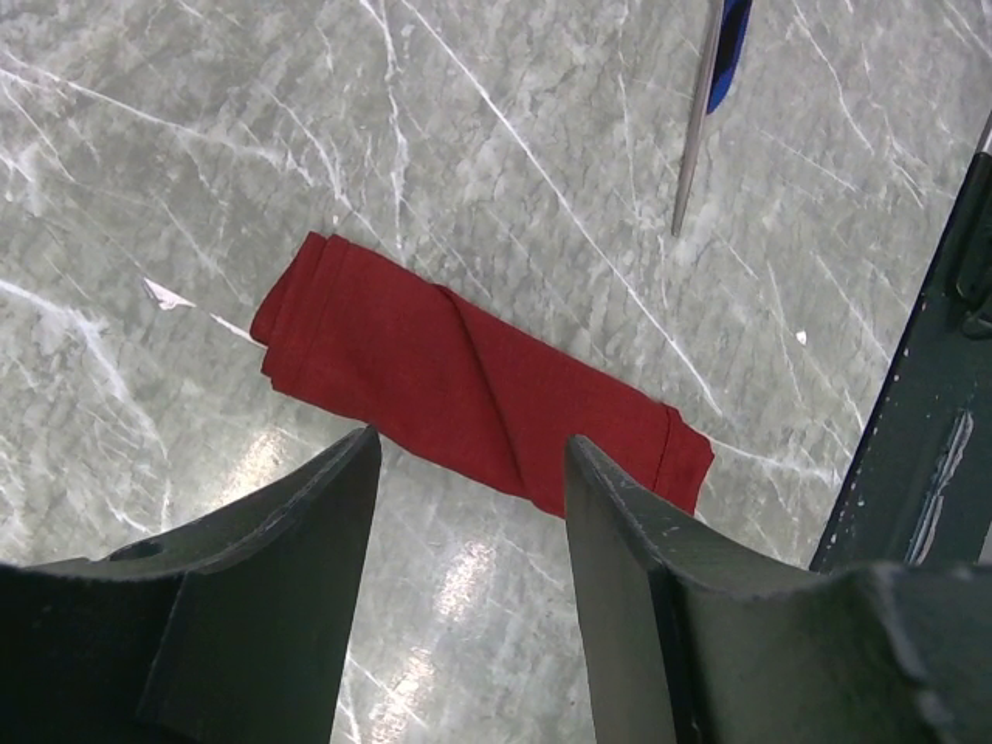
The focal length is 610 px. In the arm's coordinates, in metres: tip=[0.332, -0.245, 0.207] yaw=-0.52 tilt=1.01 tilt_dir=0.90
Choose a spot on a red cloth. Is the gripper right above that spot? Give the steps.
Red cloth: at (374, 344)
Where the gripper would land: (409, 446)
Gap right in the picture ≈ -0.019 m
Gap up in the picture ≈ 0.051 m
Picture right, in the arm's axes = (cos(yaw), sin(yaw)) = (cos(-0.52), sin(-0.52)) = (0.868, -0.497)
Picture up, in the arm's axes = (-sin(yaw), cos(yaw)) = (0.497, 0.868)
Move = gap right * picture right + gap up * picture up = -0.019 * (0.868, -0.497) + 0.051 * (0.497, 0.868) = (0.009, 0.054) m
Goal = tip + move = (0.332, -0.245) + (0.009, 0.054) = (0.341, -0.191) m
Length of the move = sqrt(0.009^2 + 0.054^2) = 0.055 m
Lined up (within 0.02 m)? 0.055 >= 0.02, so no
